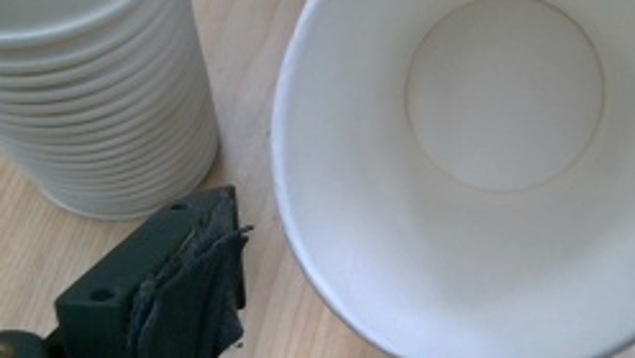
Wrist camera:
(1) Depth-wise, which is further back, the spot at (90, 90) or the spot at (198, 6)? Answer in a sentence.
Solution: I'd go with the spot at (198, 6).
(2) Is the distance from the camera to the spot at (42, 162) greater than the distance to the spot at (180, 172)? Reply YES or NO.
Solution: NO
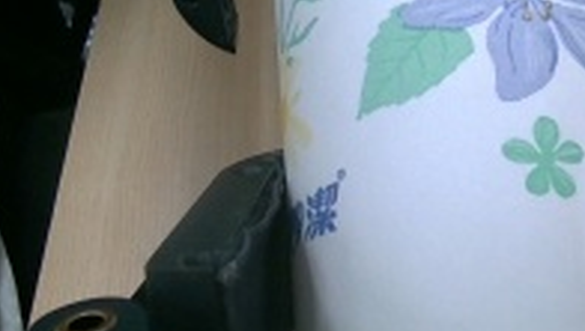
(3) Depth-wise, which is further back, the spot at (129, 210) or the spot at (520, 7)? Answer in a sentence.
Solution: I'd go with the spot at (129, 210).
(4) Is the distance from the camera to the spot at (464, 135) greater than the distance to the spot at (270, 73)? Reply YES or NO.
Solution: NO
